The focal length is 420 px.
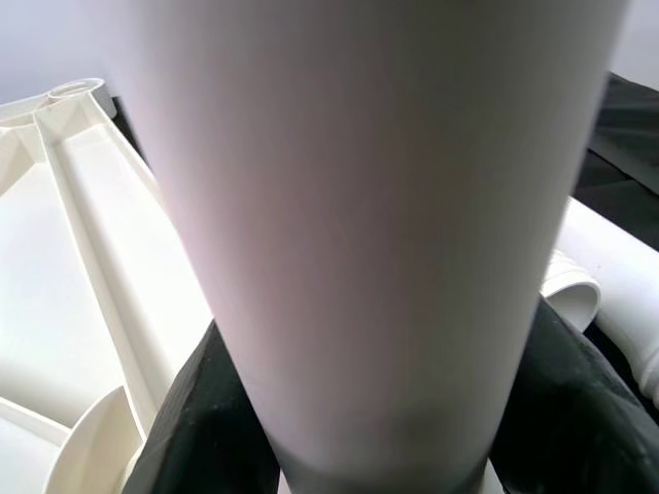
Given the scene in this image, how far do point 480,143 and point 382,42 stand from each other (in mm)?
14

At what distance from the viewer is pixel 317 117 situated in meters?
0.04

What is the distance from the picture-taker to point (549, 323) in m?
0.07

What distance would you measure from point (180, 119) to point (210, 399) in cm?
3.8

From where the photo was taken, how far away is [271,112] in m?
0.04

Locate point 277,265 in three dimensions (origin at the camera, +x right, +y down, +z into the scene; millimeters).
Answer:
(-6, 3, 49)

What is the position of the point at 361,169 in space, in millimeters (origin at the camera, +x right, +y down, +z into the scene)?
(3, -7, 42)

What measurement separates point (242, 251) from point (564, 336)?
0.05 metres

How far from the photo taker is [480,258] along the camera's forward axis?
0.05 metres

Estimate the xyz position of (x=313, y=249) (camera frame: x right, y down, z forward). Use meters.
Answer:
(-0.002, 0.001, 0.046)

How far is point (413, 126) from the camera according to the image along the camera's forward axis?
4.0 cm

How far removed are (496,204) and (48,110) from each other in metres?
0.46

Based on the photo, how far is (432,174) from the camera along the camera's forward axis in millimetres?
42

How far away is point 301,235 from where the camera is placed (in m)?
0.05

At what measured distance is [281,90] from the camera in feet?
0.13

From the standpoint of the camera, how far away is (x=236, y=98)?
40 mm

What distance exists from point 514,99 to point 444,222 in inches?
0.54
